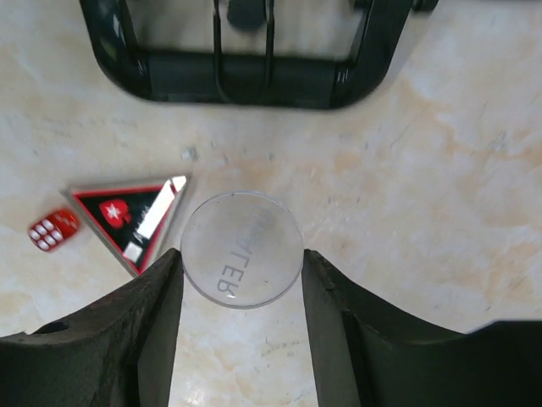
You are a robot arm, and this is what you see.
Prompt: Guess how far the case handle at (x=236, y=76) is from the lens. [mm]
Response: approx. 171 mm

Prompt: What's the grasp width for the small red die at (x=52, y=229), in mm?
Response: approx. 16 mm

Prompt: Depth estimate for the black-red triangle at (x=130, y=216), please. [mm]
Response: approx. 202 mm

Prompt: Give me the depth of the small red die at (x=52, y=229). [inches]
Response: approx. 7 in

